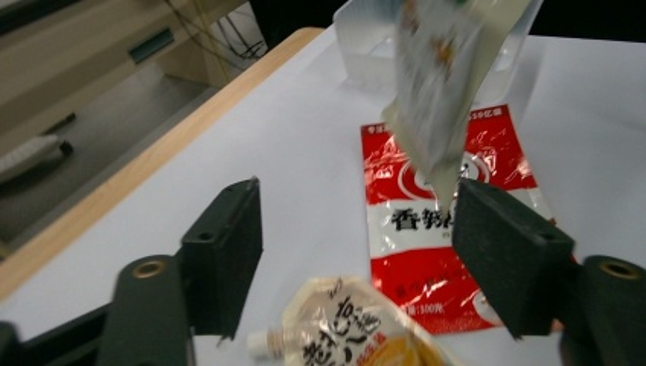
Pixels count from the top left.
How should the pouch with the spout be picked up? Grip it gently around the body without squeezing hard, so nothing is forced out of the spout.
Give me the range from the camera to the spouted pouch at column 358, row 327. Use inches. 9.6 in
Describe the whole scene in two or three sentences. Two dark gripper jaws reach over a white tabletop with a wooden edge. A red and white packet and a pale pouch with a spout lie on the table, while another pale packet hangs in view above and a clear plastic container sits at the back. Beyond the table edge, there are some cables and a grey floor.
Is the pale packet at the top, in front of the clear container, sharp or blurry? Blurry
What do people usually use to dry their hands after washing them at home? A hand towel
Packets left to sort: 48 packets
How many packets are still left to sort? 48 packets
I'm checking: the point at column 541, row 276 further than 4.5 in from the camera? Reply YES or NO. NO
